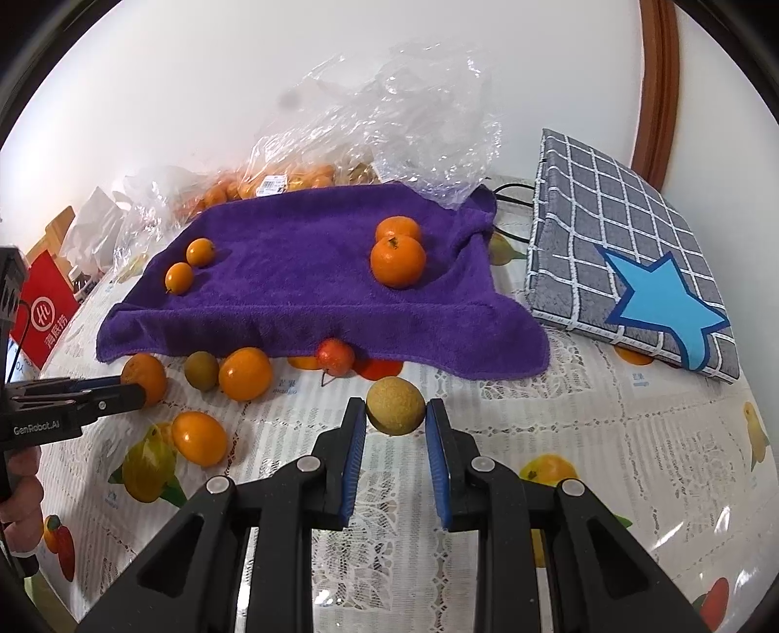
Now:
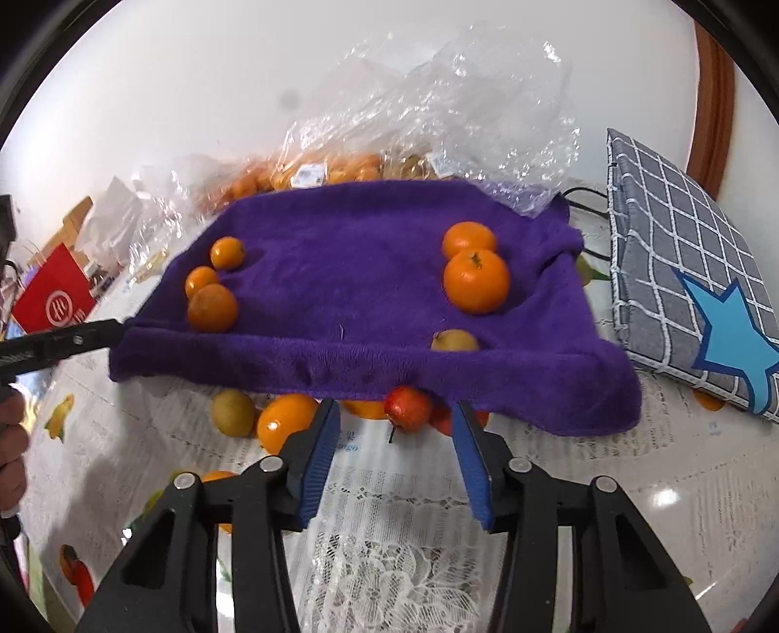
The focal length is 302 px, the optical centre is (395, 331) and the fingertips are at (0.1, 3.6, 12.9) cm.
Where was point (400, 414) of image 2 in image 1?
[327, 359]
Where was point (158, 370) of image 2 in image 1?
[140, 348]
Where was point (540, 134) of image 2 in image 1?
[467, 138]
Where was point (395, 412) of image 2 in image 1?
[322, 358]
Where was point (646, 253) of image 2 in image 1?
[566, 233]
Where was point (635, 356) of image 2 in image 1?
[541, 314]
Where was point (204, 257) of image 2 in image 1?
[180, 255]
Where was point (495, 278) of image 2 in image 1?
[410, 255]
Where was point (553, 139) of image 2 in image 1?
[477, 142]
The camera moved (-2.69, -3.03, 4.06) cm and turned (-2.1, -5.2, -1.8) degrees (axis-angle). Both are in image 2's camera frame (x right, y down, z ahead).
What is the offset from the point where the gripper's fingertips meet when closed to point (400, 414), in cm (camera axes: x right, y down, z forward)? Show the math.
Match in image 1: (327, 359)
Lens distortion: small
With the camera's turn undone = (327, 359) rotated by (2.1, 5.2, 1.8) degrees = (355, 346)
Parallax in y = 346 - 414 = -68 px
Pixels from centre = 346 - 331 = 15 px
Depth = (focal length * move down - pixels from centre * move ahead) / parallax = (302 * (-3.03) - 15 * 4.06) / (-68) = (-915.06 - 60.9) / (-68) = -975.96 / (-68) = 14.4 cm
Right of the camera: about 0.3 cm
Down from the camera: about 4.1 cm
From the fingertips = (right, down, depth) - fingertips = (0.3, 4.1, 14.4) - (0.1, 3.6, 12.9) = (0.2, 0.5, 1.5) cm
Between the fingers? maybe
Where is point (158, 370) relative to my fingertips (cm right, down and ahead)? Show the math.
Match in image 1: (140, 348)
Lens distortion: too large to triangulate
Estimated depth: about 18.3 cm
Right of the camera: about -18.7 cm
Down from the camera: about 3.1 cm
From the fingertips = (right, down, depth) - fingertips = (-18.7, 3.1, 18.3) - (0.1, 3.6, 12.9) = (-18.8, -0.5, 5.4) cm
Between the fingers? no
